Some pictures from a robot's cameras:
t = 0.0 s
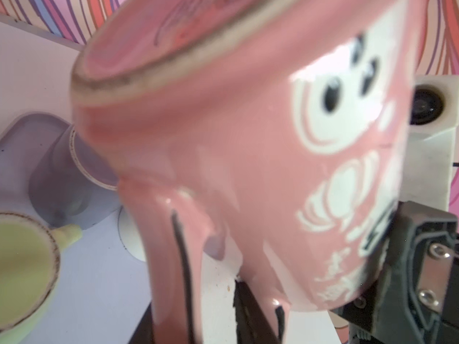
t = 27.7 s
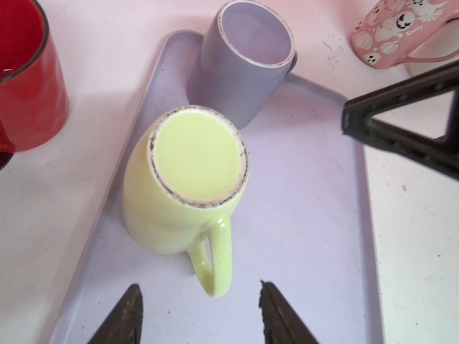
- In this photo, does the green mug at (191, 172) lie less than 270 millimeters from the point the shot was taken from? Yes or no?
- Yes.
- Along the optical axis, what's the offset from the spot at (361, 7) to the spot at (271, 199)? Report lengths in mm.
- About -226 millimeters.
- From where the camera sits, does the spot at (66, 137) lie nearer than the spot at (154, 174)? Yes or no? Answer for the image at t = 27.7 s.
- No.
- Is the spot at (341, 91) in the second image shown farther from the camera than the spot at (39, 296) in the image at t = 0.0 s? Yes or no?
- Yes.
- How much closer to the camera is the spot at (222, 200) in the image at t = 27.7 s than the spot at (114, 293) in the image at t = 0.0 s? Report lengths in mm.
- 121 millimeters.
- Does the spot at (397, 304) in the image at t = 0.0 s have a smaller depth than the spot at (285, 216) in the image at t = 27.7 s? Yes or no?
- Yes.
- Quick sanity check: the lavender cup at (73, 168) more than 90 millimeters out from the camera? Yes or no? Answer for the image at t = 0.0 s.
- Yes.
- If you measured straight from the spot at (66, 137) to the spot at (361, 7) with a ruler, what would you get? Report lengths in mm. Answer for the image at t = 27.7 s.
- About 556 millimeters.
